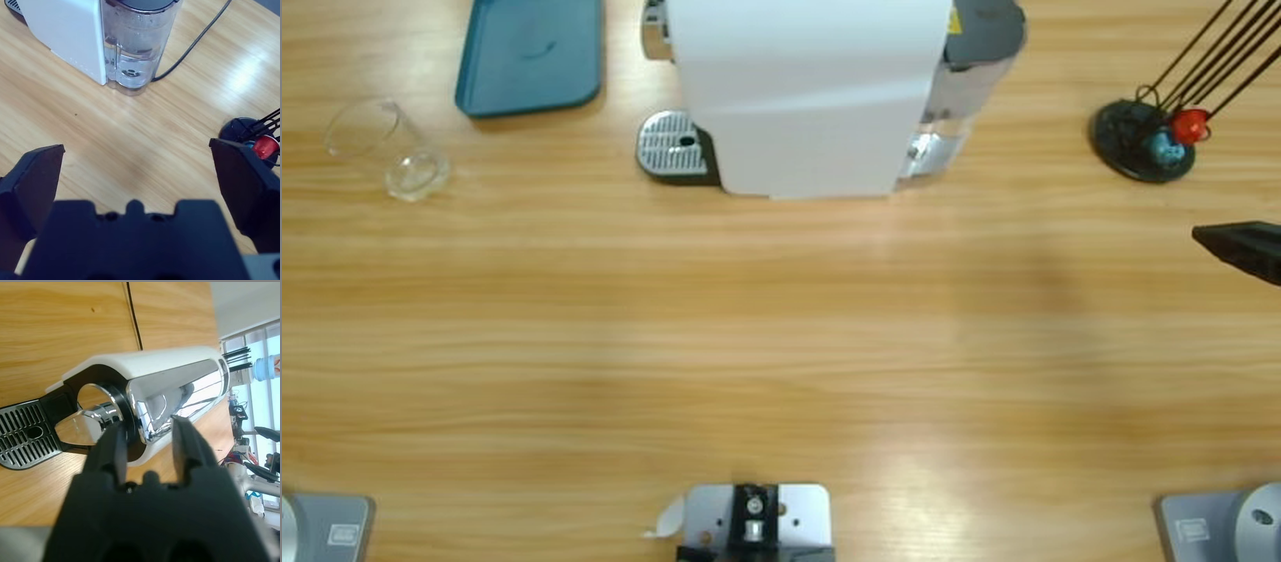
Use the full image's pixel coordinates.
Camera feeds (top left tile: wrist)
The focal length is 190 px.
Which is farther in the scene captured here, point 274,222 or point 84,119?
point 84,119

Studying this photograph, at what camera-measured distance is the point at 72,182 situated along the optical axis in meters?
0.302

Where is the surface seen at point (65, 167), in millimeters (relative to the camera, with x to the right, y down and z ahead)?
(-121, 45, 309)

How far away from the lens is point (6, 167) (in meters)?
0.296

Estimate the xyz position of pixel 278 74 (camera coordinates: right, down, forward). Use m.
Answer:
(0.294, -0.138, 0.426)

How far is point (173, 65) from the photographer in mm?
396

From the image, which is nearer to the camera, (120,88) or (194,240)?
(194,240)

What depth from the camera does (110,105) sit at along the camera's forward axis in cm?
35.6

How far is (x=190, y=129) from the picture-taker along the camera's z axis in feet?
1.181

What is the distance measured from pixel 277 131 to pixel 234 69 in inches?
5.96

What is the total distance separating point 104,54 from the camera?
29.7 centimetres

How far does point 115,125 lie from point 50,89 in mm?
136

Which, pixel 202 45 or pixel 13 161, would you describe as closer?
pixel 13 161

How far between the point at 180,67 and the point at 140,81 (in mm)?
115

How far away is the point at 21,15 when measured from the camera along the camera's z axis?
37.2 cm

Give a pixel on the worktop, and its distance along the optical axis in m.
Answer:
(19, 100), 0.337 m

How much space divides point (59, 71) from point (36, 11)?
95 millimetres

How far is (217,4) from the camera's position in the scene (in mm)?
473
